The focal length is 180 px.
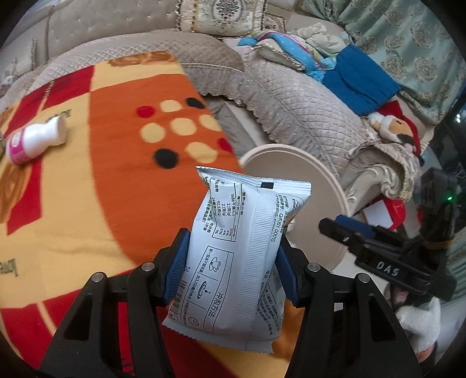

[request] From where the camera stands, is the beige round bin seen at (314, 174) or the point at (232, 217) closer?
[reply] the point at (232, 217)
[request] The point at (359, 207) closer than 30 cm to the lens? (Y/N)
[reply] N
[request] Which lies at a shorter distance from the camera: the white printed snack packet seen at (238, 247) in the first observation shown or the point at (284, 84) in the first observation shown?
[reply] the white printed snack packet seen at (238, 247) in the first observation shown
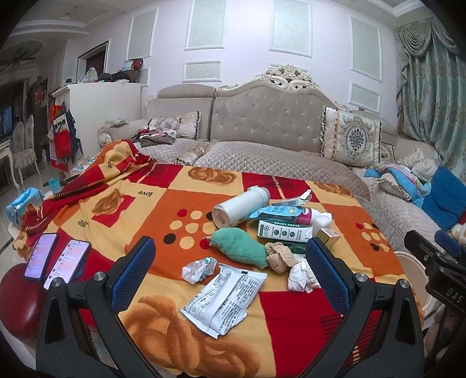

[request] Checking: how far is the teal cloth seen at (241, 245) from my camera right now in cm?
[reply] approx. 31.8 cm
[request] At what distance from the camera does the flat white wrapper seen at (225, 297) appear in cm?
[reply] approx. 22.6 cm
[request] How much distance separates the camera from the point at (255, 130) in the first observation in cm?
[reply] approx. 101.2 cm
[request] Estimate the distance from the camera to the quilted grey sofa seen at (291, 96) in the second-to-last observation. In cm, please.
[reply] approx. 71.4 cm
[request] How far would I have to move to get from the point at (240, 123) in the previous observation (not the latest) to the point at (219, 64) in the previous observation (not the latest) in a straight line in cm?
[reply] approx. 39.4 cm
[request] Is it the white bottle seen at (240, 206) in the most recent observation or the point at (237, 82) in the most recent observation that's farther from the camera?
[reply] the point at (237, 82) in the most recent observation
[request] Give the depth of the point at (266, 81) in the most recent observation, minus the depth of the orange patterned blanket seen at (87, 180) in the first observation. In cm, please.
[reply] 143.7 cm
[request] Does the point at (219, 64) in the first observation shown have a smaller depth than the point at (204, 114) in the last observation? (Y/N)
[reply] Y
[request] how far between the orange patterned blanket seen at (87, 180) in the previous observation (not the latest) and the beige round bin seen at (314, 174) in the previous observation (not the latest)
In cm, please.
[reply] approx. 41.3 cm
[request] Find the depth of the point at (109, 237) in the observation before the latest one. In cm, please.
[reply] approx. 13.1 cm
